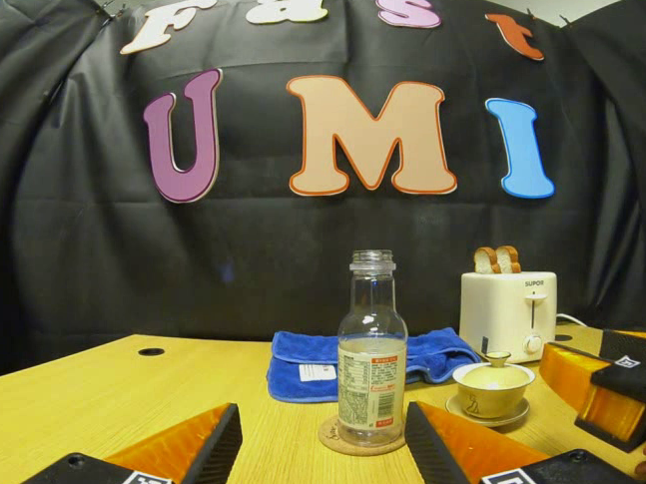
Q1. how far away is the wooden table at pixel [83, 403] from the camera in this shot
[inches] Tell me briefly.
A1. Somewhere near 10.2 in.

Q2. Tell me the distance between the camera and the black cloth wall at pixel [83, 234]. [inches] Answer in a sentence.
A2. The depth is 23.9 in.

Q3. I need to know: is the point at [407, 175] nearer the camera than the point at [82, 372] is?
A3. Nope.

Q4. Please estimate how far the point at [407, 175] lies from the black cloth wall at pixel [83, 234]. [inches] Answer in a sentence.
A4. My estimate is 29.5 in.

